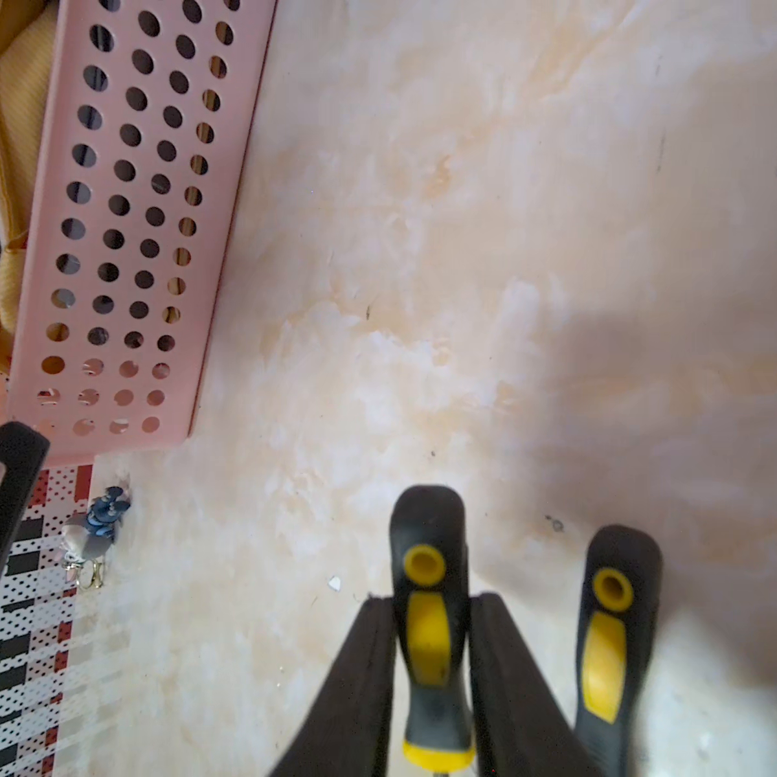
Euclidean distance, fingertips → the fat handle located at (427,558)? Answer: approx. 2.4 centimeters
